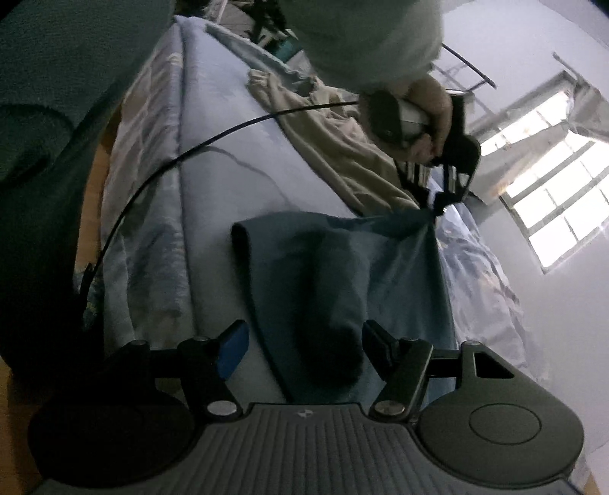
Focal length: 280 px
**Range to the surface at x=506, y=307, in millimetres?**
869 millimeters

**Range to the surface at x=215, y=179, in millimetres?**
221 millimeters

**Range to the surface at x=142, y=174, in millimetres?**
238 millimeters

